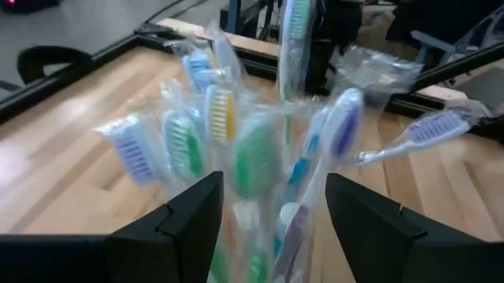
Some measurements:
[request] The toothbrush heads seen at (256, 153): still ahead of the fingertips after they advance 0.4 in in the direction they face? Answer in JSON.
[reply] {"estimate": true}
